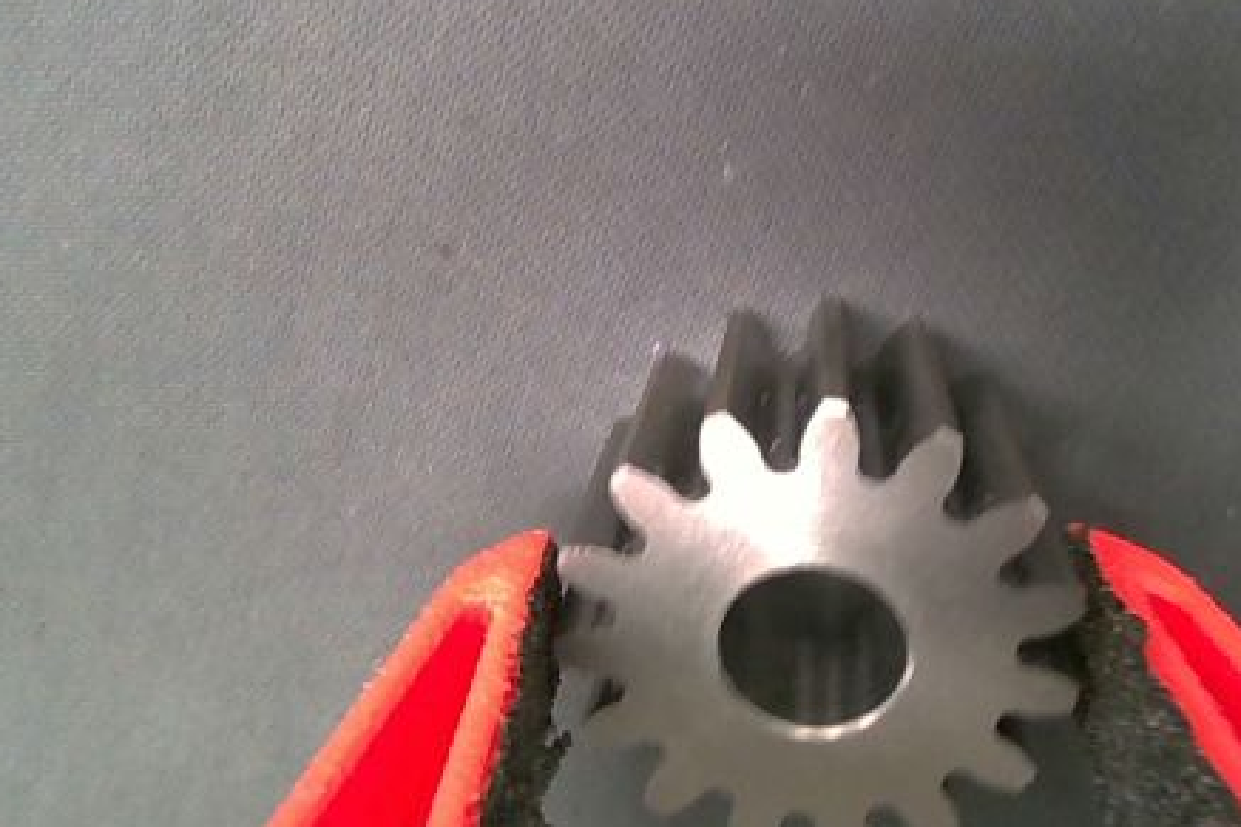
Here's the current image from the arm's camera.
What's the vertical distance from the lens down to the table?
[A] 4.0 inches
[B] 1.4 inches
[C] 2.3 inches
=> [A]
